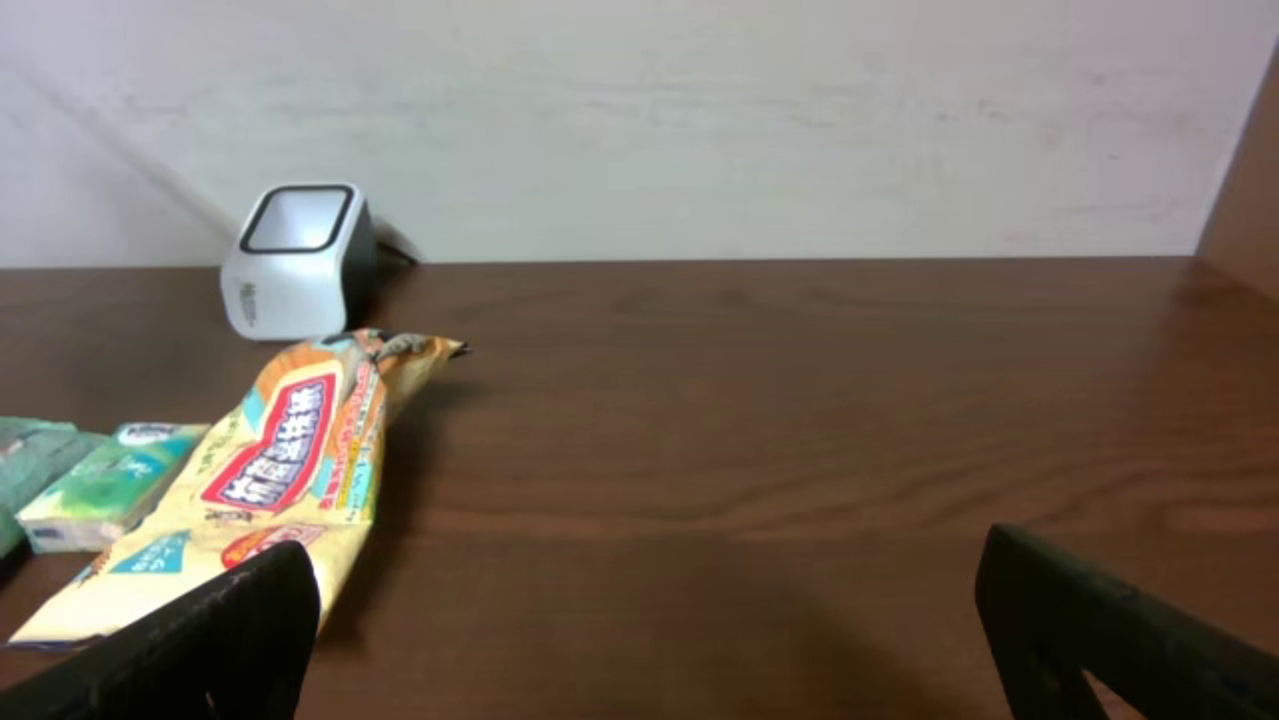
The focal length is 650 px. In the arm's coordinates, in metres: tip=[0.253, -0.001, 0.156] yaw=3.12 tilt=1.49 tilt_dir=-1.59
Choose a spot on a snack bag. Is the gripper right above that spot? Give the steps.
Snack bag: pixel (276, 479)
Spot straight below the gripper: below the image
Error right in the image ~ -0.173 m
Error up in the image ~ 0.172 m
Image right, in the arm's axes = (cos(yaw), sin(yaw)) = (cos(3.12), sin(3.12)) = (-1.000, 0.022)
Image up, in the arm's axes = (-sin(yaw), cos(yaw)) = (-0.022, -1.000)
Move = error right * image right + error up * image up = -0.173 * (-1.000, 0.022) + 0.172 * (-0.022, -1.000) = (0.169, -0.176) m
New position = tip + move = (0.253, -0.001) + (0.169, -0.176) = (0.422, -0.177) m
Distance to move = sqrt(0.169**2 + (-0.176)**2) = 0.244 m
Lined up (within 0.02 m)? 0.244 >= 0.02, so no
